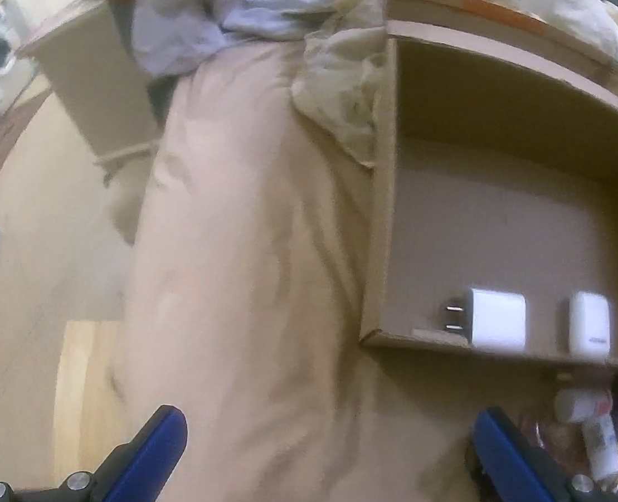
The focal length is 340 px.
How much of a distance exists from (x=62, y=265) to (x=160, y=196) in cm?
83.1

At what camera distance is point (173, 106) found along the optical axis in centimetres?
36.6

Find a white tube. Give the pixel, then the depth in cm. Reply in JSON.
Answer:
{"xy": [599, 439], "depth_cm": 14.8}

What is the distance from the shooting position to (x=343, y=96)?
0.289m

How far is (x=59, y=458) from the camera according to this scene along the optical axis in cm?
44.2

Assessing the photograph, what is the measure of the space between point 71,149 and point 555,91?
5.023 ft

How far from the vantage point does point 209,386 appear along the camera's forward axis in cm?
20.5

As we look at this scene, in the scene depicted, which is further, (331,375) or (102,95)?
(102,95)

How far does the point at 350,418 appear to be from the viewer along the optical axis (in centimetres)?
19.1

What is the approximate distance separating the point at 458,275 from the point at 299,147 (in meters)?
0.179

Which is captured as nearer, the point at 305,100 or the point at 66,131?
the point at 305,100

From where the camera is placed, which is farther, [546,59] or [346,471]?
[546,59]

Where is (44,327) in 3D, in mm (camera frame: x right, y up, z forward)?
(-766, -180, 757)

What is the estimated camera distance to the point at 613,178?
229mm

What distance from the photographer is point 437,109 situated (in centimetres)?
23.4

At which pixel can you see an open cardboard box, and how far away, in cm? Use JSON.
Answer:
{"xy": [512, 101], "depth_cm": 20.3}

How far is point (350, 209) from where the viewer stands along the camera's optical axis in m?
0.269

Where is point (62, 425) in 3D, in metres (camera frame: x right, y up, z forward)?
(-0.492, -0.310, 0.478)

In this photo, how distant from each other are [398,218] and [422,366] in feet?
0.362
